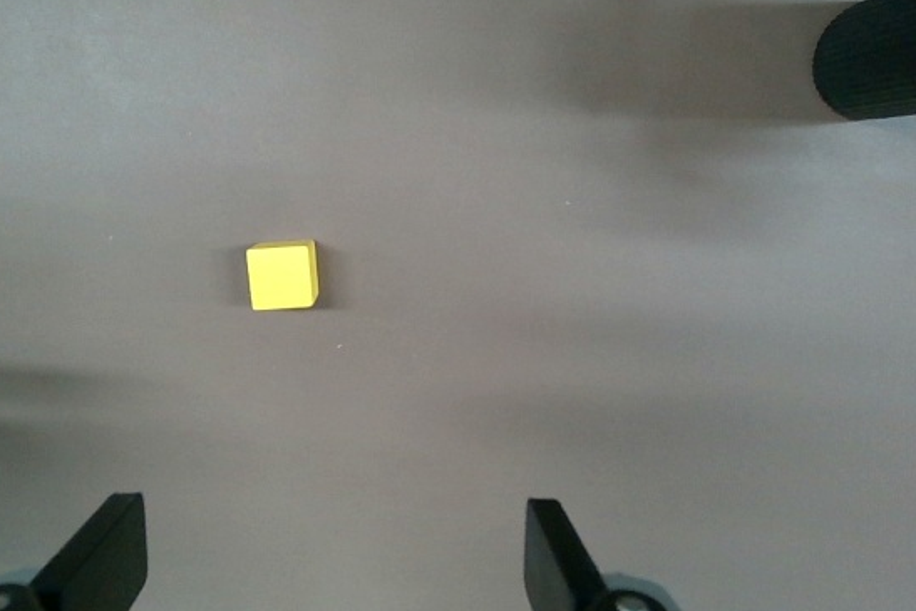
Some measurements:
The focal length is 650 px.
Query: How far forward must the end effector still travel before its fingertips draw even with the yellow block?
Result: 355 millimeters
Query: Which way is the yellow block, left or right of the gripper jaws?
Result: left
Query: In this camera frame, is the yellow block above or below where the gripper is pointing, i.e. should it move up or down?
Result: up
